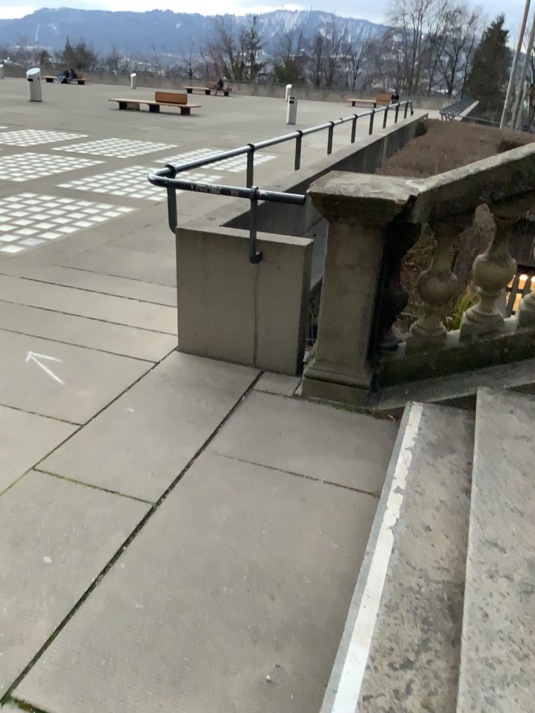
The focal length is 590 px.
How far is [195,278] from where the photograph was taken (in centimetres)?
347

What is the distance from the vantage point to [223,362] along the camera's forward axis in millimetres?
3582

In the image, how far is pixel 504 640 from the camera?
159 centimetres

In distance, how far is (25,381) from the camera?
10.6 feet

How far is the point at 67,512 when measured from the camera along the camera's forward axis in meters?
2.32

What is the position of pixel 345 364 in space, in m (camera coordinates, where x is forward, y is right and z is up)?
(3.16, 0.42, -0.09)

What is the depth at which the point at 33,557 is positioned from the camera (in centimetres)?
211

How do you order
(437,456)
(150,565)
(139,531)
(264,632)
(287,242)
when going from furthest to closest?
(287,242) → (437,456) → (139,531) → (150,565) → (264,632)

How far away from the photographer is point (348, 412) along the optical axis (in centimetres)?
318

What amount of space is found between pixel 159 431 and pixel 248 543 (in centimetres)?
85

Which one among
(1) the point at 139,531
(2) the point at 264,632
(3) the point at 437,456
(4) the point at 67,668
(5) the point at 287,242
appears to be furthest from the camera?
(5) the point at 287,242

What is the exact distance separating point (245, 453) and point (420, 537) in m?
0.93

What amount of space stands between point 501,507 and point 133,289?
10.7ft

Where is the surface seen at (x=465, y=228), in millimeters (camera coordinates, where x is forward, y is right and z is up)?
(2932, 981, 594)

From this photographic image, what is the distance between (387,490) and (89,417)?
58.6 inches

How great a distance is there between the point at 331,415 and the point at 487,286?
1031 millimetres

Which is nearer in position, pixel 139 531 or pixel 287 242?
pixel 139 531

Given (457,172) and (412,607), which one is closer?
(412,607)

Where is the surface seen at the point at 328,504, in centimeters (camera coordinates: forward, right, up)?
(248, 26, -65)

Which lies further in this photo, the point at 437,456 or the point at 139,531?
the point at 437,456

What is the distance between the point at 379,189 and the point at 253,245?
783 mm

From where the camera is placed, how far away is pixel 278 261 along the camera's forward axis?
3.22 metres

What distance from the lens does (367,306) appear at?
3.02m
